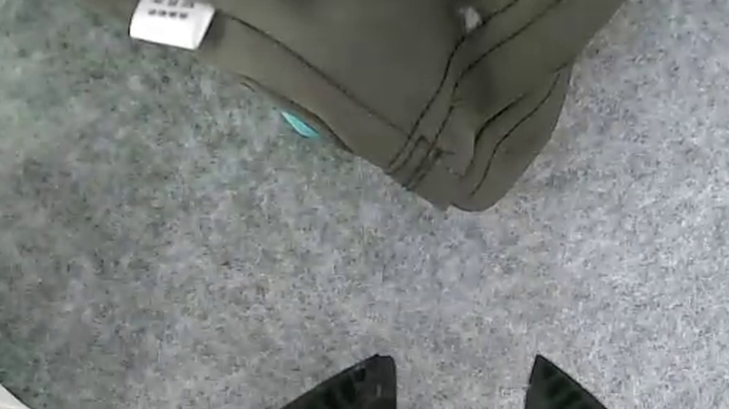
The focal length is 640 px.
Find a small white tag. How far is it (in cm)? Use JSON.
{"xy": [171, 17], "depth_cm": 13.8}
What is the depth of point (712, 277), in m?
0.21
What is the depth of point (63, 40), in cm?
18.4
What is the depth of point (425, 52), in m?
0.15
